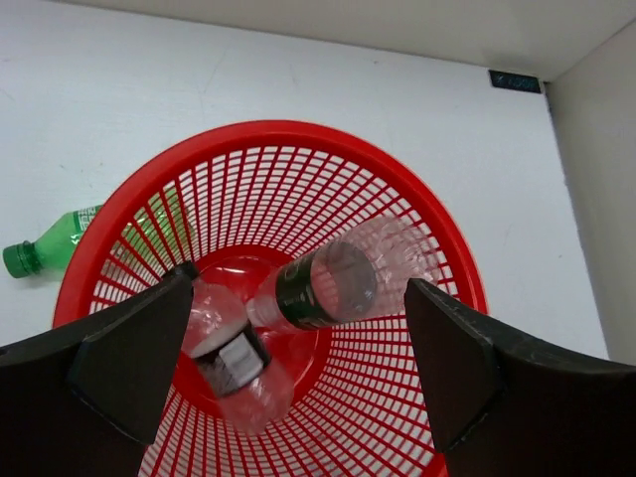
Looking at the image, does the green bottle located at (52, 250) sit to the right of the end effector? No.
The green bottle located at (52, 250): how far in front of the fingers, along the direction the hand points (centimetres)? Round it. Approximately 13 centimetres.
